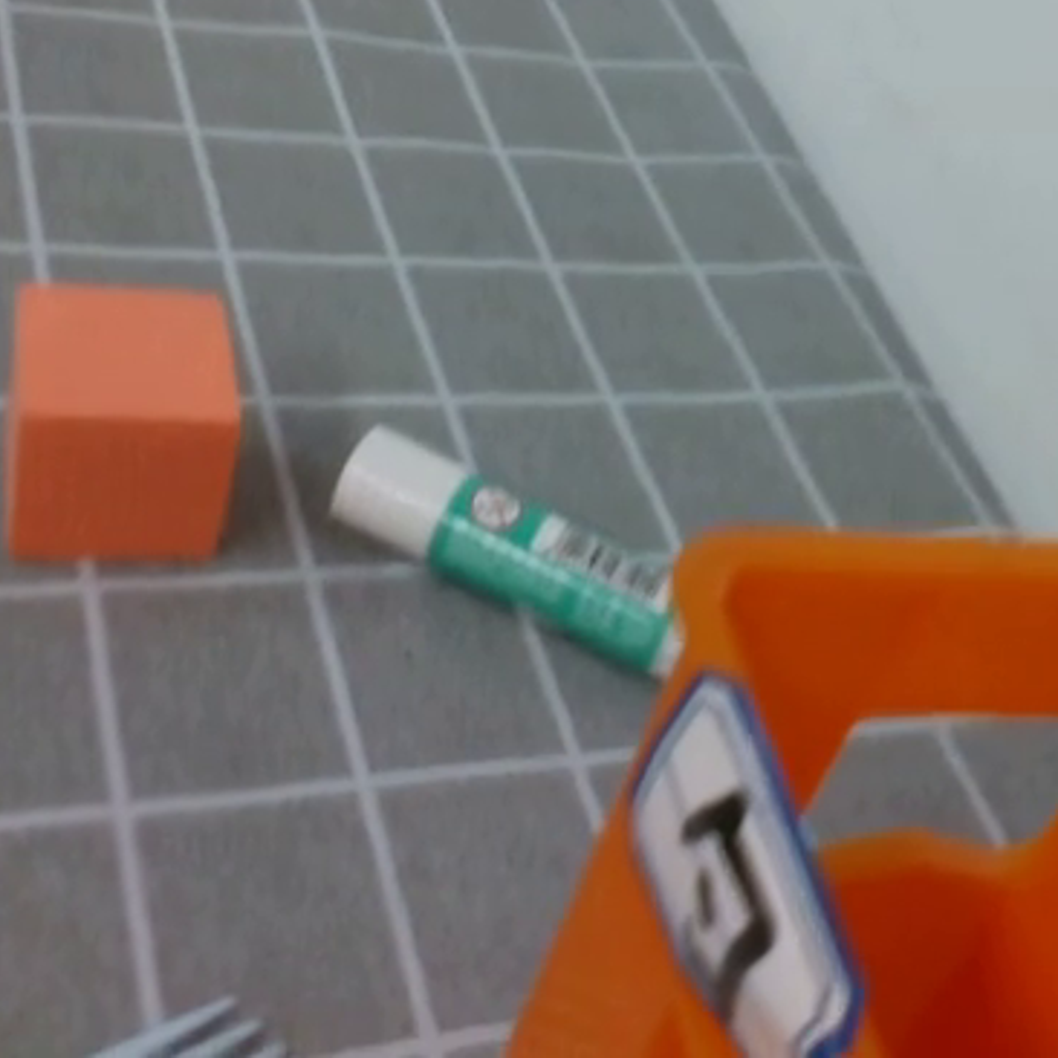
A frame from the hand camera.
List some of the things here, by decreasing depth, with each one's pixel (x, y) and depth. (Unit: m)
1. green glue stick: [469, 530], 0.350 m
2. orange cube: [122, 426], 0.312 m

